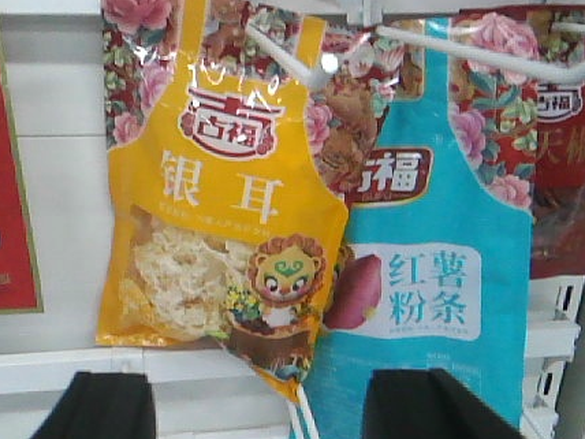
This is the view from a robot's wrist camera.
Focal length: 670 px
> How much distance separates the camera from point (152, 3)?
44.2 centimeters
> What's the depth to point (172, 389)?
59.6 centimeters
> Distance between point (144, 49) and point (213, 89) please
5.6 centimeters
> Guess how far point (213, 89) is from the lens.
44.7 centimeters
